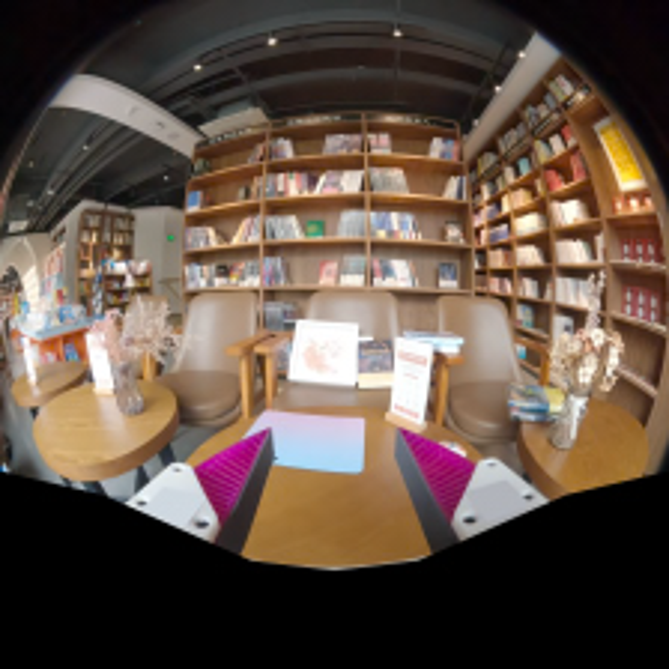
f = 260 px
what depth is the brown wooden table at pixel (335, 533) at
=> Approximately 28.9 centimetres.
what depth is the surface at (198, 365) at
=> Approximately 123.4 centimetres.
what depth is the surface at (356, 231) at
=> Approximately 192.8 centimetres.
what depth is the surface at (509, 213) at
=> Approximately 243.0 centimetres.
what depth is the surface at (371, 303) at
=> Approximately 122.9 centimetres.
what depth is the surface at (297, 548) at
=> Approximately 25.8 centimetres.
